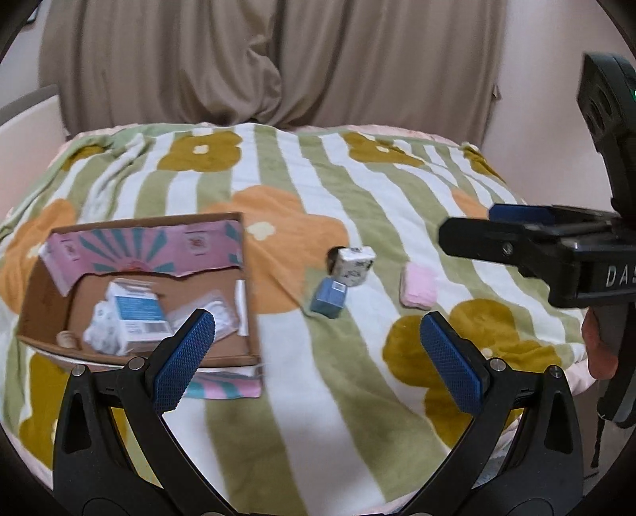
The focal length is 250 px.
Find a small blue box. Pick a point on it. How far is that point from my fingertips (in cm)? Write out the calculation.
Where the fingertips would meet: at (318, 308), depth ≈ 13.1 cm
Small blue box: at (329, 301), depth ≈ 29.1 cm
Forward = object depth − fingertip depth = 29.1 − 13.1 = 16.0 cm
Right of the fingertips ≈ 1.3 cm
Down from the fingertips ≈ 3.4 cm
Straight-line distance = √(forward² + right² + down²) = √(16.0² + 1.3² + 3.4²) = 16.4 cm
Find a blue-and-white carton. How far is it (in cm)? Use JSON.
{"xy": [137, 314], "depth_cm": 21.2}
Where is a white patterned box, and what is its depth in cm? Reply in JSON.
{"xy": [355, 267], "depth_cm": 32.0}
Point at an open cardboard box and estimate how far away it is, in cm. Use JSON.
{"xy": [247, 310], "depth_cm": 20.4}
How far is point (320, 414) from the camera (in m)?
0.209
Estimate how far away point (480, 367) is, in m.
0.063
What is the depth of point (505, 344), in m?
0.255
